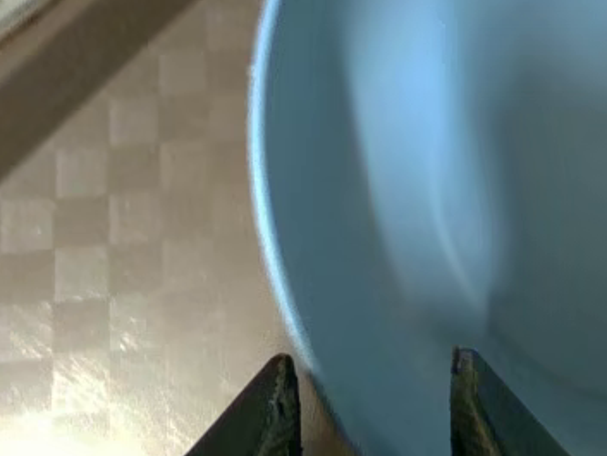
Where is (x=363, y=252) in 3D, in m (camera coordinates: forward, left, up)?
(0.119, -0.013, -0.005)

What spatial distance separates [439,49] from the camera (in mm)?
135

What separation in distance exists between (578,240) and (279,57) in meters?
0.090

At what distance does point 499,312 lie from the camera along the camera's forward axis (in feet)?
0.439

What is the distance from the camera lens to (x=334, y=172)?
0.117m

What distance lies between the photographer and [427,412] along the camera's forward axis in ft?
0.356

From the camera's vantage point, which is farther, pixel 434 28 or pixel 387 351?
pixel 434 28

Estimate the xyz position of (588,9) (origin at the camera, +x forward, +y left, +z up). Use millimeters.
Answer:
(144, -79, 61)

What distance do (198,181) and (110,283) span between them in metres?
0.032

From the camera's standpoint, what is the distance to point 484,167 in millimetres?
139

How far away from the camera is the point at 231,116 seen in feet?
0.485

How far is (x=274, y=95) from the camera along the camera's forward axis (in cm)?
10.2

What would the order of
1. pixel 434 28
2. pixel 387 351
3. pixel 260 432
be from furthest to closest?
pixel 434 28 > pixel 387 351 > pixel 260 432

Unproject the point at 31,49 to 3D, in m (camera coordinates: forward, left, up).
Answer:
(0.138, 0.064, 0.043)

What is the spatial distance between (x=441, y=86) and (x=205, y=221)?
0.068 metres

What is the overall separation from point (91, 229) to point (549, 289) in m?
0.114

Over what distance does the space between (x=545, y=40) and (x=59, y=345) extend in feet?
0.476

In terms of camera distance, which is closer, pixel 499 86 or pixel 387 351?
pixel 387 351

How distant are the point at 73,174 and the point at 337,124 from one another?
0.227ft

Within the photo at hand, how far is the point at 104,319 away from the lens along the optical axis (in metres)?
0.138

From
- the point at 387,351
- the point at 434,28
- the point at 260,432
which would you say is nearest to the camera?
the point at 260,432

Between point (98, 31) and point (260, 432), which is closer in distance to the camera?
point (260, 432)

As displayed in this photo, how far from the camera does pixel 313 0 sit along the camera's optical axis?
0.109m
